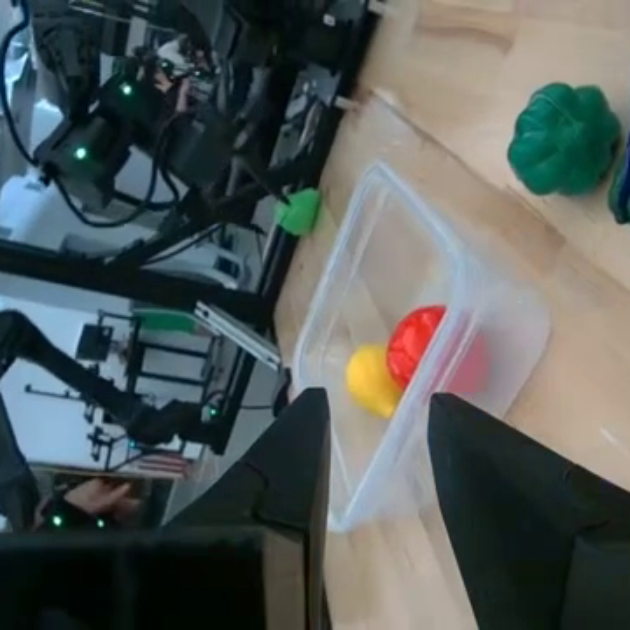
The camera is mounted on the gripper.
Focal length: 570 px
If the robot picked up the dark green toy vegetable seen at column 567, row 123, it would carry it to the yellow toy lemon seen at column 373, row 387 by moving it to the left in the frame.
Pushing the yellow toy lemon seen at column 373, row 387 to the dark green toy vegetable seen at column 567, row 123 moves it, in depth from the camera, closer
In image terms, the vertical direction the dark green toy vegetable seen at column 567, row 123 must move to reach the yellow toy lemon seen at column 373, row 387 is down.
